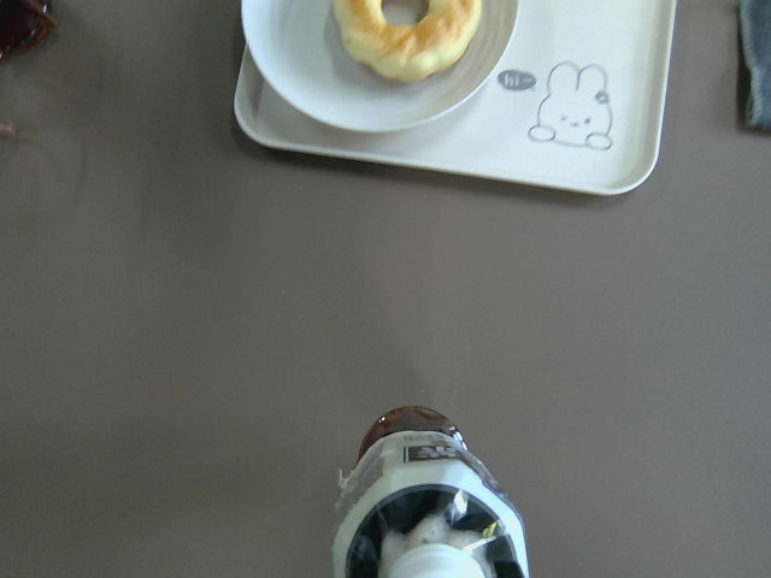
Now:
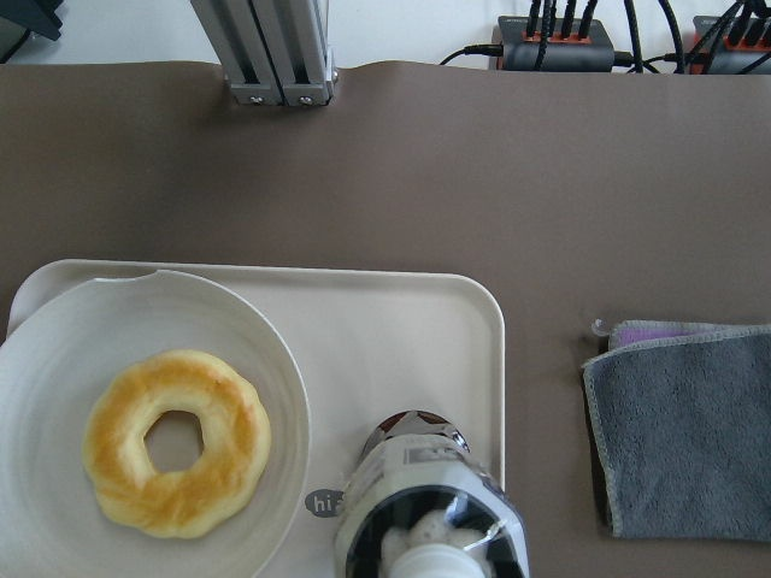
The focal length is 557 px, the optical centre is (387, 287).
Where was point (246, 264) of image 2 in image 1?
out of view
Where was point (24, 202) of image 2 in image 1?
out of view
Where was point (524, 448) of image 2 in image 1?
[683, 57]
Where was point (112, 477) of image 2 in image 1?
[360, 15]
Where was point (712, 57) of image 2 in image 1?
out of view
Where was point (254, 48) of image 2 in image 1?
out of view
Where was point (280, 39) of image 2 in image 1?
out of view
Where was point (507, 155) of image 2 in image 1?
out of view
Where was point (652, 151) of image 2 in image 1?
out of view
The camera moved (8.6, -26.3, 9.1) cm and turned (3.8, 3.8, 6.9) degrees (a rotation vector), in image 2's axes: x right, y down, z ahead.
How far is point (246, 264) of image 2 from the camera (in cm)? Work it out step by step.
Match in image 1: out of view, so can't triangulate
Depth ≈ 36.1 cm
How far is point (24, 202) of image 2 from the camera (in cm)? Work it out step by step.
Match in image 1: out of view, so can't triangulate
Depth ≈ 37.1 cm
